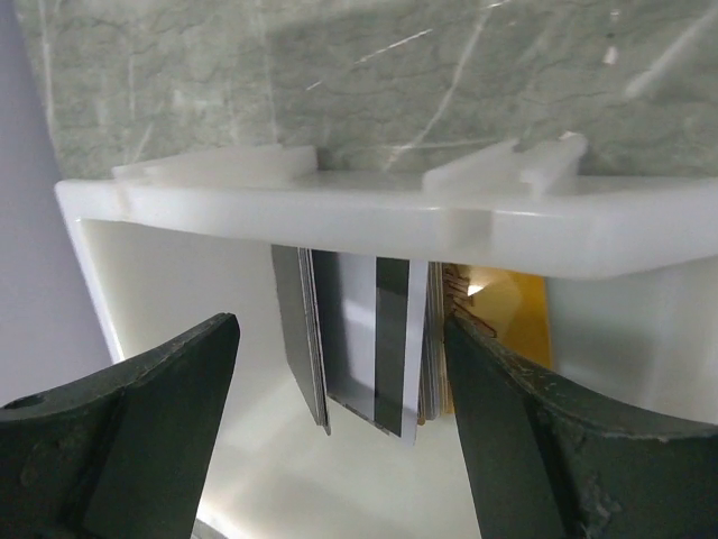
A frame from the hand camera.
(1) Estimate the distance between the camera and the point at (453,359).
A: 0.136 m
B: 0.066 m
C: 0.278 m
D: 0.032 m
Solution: A
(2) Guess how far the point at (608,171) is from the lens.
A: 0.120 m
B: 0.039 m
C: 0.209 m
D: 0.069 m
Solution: A
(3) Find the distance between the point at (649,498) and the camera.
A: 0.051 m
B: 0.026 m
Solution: A
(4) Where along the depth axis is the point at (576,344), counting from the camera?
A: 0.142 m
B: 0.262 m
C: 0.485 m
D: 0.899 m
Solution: A
